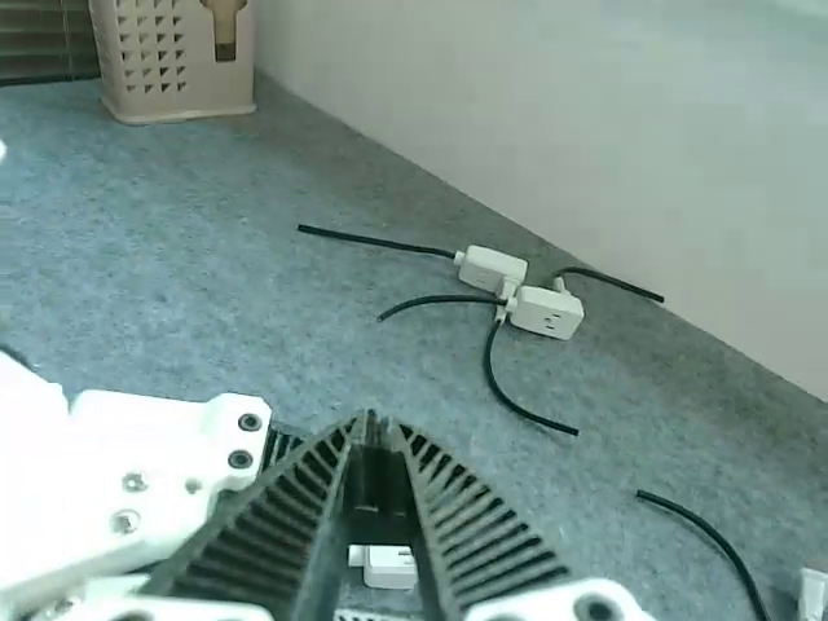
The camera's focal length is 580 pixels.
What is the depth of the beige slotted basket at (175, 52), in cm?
58.8
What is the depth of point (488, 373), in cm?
41.4
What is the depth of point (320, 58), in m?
0.708
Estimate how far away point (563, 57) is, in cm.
51.5
